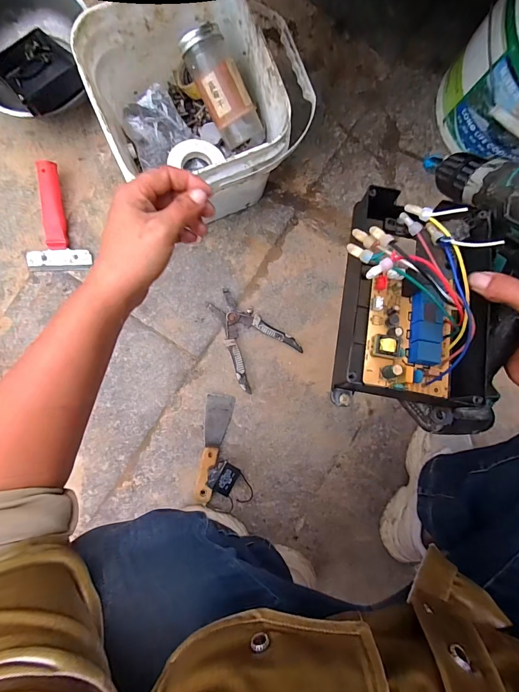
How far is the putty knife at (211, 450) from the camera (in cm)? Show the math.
Edges: (223, 394), (200, 504)
Actual span across the view ≈ 19.0 cm
Span in pixels = sqrt((223 - 200)^2 + (504 - 394)^2) = 112 px
Focal length ≈ 350 px
Distance from the camera = focal length * actual span / span in pixels = 350 * 19.0 / 112 = 59.4 cm
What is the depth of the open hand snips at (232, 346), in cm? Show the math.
Edges: (223, 289), (250, 394)
Actual span across the view ≈ 18.3 cm
Span in pixels = sqrt((250 - 223)^2 + (394 - 289)^2) = 108 px
Distance from the camera = focal length * actual span / span in pixels = 350 * 18.3 / 108 = 59.3 cm
